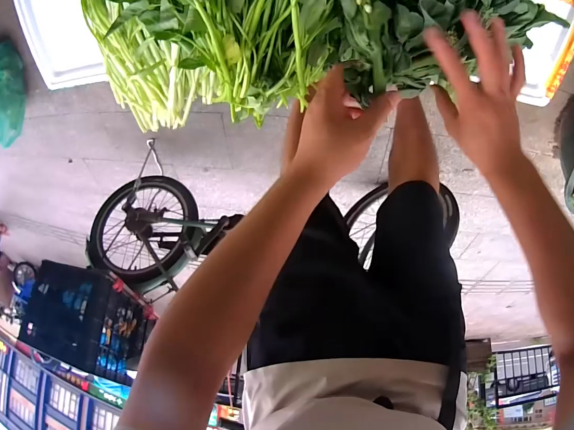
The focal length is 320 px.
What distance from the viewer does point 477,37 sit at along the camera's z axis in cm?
25.2

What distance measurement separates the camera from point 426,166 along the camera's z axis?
1.929ft

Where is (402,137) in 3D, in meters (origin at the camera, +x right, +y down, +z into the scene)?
(0.260, -0.180, 0.685)

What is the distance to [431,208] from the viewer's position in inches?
20.99

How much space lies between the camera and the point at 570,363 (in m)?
0.209

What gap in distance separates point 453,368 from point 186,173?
4.189 ft

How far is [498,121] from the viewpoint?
0.936 ft

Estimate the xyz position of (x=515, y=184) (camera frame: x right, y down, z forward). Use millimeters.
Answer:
(252, -33, 291)

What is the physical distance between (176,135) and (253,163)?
1.142ft

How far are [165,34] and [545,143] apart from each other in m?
1.216

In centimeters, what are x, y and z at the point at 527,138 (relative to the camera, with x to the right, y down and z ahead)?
(82.1, -26.7, 86.4)

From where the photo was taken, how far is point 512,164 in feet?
0.957

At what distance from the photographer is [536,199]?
0.277 meters

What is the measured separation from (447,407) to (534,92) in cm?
58.9

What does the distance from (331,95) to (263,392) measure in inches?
16.47

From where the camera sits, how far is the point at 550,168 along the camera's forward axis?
0.952 metres

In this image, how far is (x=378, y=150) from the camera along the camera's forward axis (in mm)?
1092
